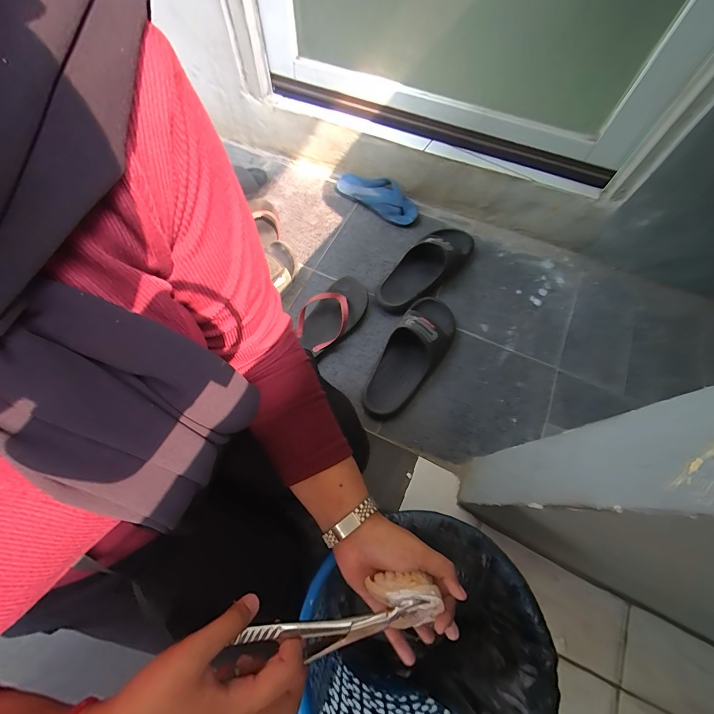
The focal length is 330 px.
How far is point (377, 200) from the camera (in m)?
0.876
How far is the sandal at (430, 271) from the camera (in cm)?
77.7
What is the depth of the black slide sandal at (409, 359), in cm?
68.2
